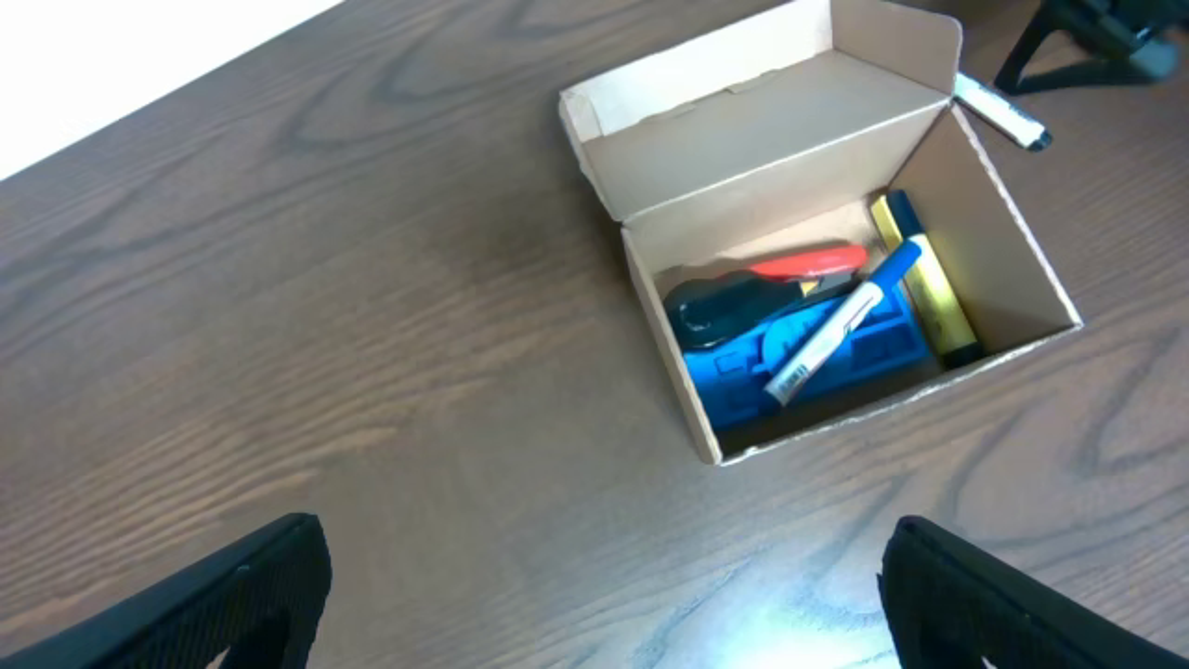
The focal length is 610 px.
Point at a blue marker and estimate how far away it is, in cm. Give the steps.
Location: (807, 361)
Edges: (773, 397), (916, 243)
Size in the image = √((916 − 773)² + (397 − 243)²) = 210 px
Actual size ≈ 12.7 cm
Depth = focal length × actual size / size in the image = 610 × 12.7 / 210 = 36.9 cm
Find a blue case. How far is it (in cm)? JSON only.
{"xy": [732, 368], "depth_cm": 38.2}
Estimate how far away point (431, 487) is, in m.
0.404
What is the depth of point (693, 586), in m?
0.374
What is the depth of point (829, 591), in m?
0.365
